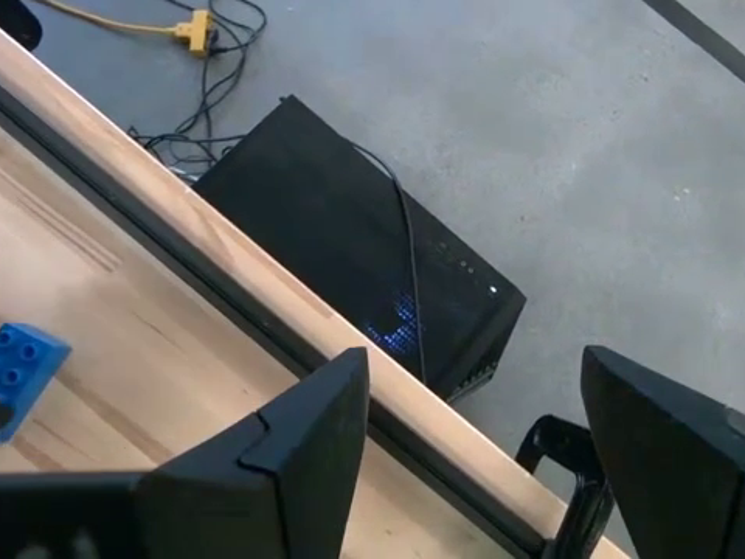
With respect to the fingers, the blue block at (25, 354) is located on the left.
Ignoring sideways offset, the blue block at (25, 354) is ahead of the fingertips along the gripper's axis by 16 centimeters.
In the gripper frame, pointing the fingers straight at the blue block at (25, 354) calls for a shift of 25 centimeters to the left and 9 centimeters down.
